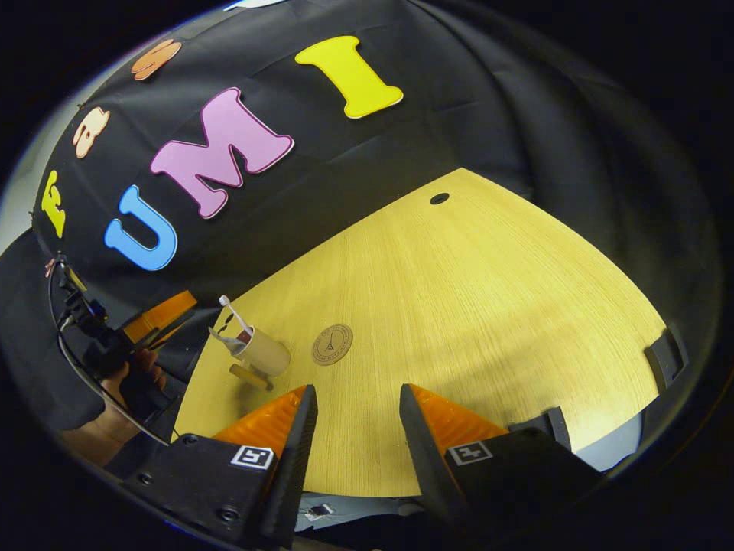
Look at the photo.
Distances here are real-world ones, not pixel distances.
Straight-line distance, point (272,340) to point (394,392)? 25.1 cm
Which of point (394,392) and point (446,266) is at the front, depth-wise? point (394,392)
how much behind point (350,331) is point (165,189) 12.0 cm
Which has more distance from the camera: point (272,340) or point (258,284)? point (258,284)
i need the depth for point (198,122) 41.2 cm
How long would a straight line from point (165,189) to point (446,266) be? 79.8 cm
How long would a straight line from point (350,331) to point (198,122) be? 71.5 cm
